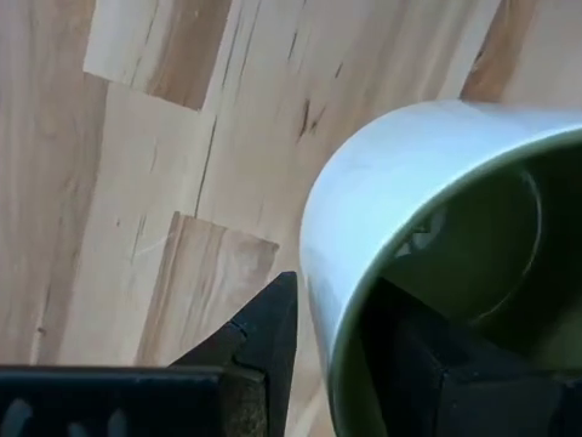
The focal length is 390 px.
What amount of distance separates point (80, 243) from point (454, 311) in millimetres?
153

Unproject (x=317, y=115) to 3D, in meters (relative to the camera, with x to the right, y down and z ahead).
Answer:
(0.010, -0.038, 0.146)

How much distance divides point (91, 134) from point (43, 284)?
66mm

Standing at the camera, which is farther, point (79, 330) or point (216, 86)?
point (79, 330)

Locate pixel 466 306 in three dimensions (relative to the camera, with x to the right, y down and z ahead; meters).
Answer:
(0.072, 0.036, 0.158)

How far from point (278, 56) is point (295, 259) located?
3.03 inches

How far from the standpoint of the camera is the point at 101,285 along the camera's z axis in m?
0.161

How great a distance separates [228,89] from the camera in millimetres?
143

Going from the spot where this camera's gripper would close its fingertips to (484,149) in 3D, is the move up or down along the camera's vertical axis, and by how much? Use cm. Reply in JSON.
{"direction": "up", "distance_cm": 3.2}

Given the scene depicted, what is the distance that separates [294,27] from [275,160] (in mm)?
47

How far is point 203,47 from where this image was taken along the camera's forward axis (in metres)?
0.140

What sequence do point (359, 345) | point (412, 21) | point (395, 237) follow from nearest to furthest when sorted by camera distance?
point (395, 237)
point (359, 345)
point (412, 21)

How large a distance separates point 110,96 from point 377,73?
0.319ft

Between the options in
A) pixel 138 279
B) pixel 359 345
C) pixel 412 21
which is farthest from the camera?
pixel 138 279

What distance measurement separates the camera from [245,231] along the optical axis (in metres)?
0.156

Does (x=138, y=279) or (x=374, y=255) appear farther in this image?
(x=138, y=279)

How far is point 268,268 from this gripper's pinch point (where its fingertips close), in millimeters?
56

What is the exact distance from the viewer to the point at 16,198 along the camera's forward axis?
151 millimetres

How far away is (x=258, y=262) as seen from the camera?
6.29 inches

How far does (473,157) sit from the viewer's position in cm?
6.7

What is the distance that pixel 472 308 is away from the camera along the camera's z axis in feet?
0.519

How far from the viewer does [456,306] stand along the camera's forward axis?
158mm

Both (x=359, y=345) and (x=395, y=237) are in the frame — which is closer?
(x=395, y=237)

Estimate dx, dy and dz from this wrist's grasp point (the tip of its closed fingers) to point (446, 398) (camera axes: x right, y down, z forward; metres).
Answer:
(0.011, 0.007, -0.051)

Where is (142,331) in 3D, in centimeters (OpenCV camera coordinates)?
(-6.3, 4.8, 16.7)

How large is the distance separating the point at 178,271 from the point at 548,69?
0.163 metres

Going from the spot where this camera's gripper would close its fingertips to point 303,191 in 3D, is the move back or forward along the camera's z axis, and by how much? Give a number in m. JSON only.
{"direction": "forward", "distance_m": 0.044}
